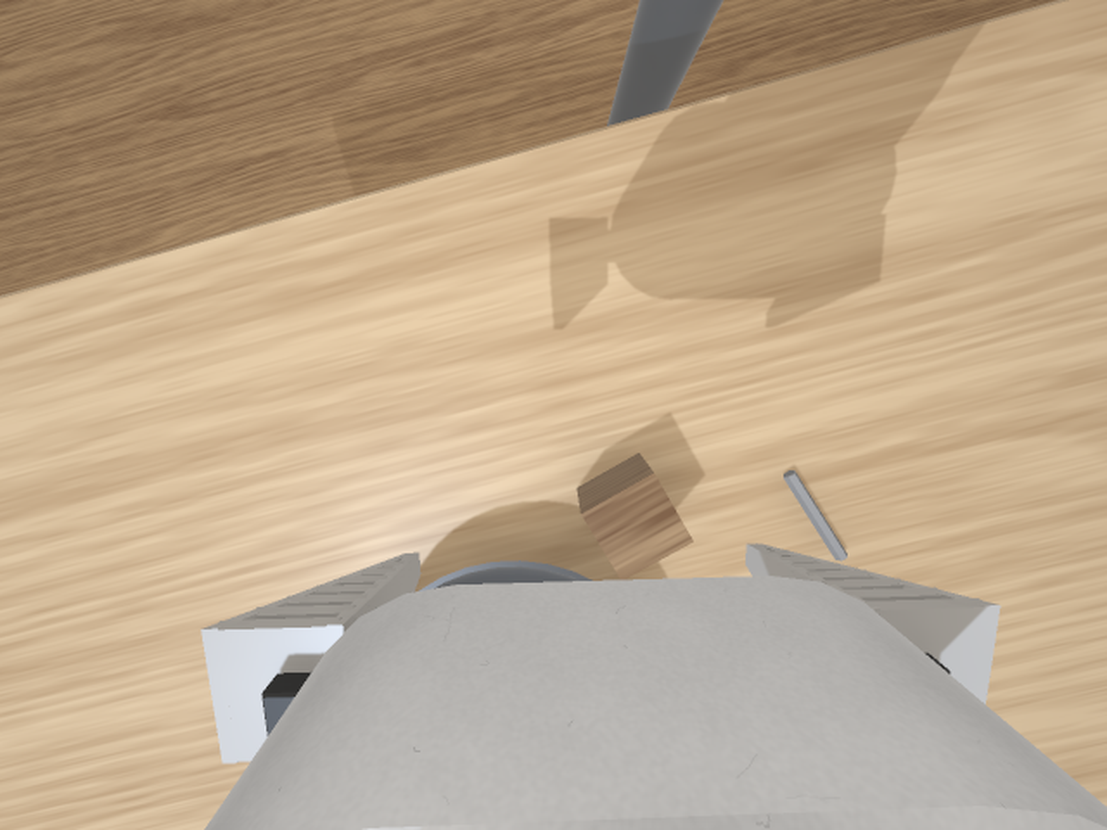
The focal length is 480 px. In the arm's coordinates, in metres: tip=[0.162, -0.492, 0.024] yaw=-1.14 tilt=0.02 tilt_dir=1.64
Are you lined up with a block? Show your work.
Block: pixel (632, 516)
Spot straight below the gripper: (569, 457)
Error right in the image ≈ 0.027 m
Error up in the image ≈ -0.019 m
Image right, in the arm's axes = (cos(yaw), sin(yaw)) = (cos(-1.14), sin(-1.14)) = (0.418, -0.909)
Image up, in the arm's axes = (-sin(yaw), cos(yaw)) = (0.909, 0.418)
Move = error right × image right + error up × image up = 0.027 × (0.418, -0.909) + (-0.019) × (0.909, 0.418) = (-0.006, -0.032) m
Goal = tip + move = (0.162, -0.492) + (-0.006, -0.032) = (0.156, -0.524) m
Distance to move = √((-0.006)² + (-0.032)²) = 0.033 m
Lined up (within 0.02 m)? 0.033 ≥ 0.02, so no
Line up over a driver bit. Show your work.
Driver bit: pixel (815, 516)
Spot straight below the gripper: (569, 457)
Error right in the image ≈ 0.131 m
Error up in the image ≈ -0.034 m
Image right, in the arm's axes = (cos(yaw), sin(yaw)) = (cos(-1.14), sin(-1.14)) = (0.418, -0.909)
Image up, in the arm's axes = (-sin(yaw), cos(yaw)) = (0.909, 0.418)
Move = error right × image right + error up × image up = 0.131 × (0.418, -0.909) + (-0.034) × (0.909, 0.418) = (0.024, -0.133) m
Goal = tip + move = (0.162, -0.492) + (0.024, -0.133) = (0.186, -0.625) m
Distance to move = √(0.024² + (-0.133)²) = 0.135 m
Lined up before moving (within 0.02 m)? 0.135 ≥ 0.02, so no
